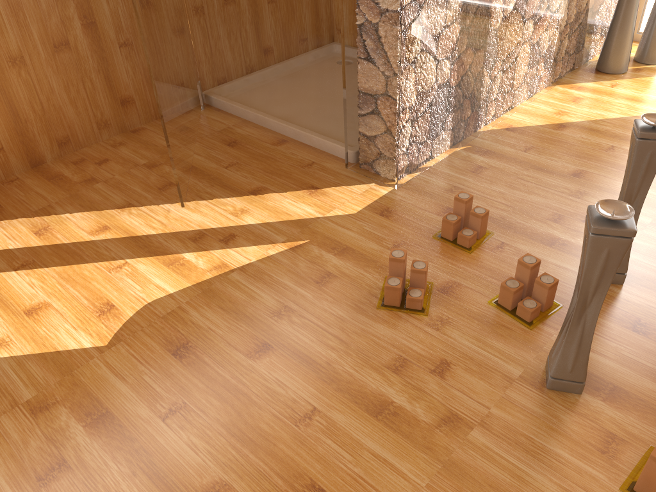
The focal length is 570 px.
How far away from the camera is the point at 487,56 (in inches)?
84.8

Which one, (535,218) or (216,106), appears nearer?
(535,218)

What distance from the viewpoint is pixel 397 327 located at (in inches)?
58.9

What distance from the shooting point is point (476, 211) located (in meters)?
1.75

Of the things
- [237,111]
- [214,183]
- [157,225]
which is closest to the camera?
[157,225]

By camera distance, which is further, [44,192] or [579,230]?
[44,192]

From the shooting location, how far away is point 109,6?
7.53 ft

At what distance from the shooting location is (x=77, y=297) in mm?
1657

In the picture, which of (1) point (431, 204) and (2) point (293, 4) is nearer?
(1) point (431, 204)

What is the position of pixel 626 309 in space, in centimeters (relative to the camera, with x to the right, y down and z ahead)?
(79, 17, 151)

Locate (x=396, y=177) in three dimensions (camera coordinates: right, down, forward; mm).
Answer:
(244, -244, 2028)

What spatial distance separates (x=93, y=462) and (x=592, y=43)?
289 cm

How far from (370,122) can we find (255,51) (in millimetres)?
1207

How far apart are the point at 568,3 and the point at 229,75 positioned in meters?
1.61

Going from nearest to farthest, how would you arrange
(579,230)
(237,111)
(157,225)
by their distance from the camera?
(579,230) → (157,225) → (237,111)

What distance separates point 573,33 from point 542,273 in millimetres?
1569

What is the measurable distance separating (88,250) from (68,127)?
2.58 feet

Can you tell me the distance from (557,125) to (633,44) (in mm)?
1215

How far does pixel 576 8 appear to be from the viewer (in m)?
2.57

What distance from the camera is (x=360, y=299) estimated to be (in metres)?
1.59

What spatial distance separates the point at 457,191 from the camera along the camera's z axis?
6.64 feet

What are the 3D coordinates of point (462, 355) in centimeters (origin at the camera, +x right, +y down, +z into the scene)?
(33, 27, 141)

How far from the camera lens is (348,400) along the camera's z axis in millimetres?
1316
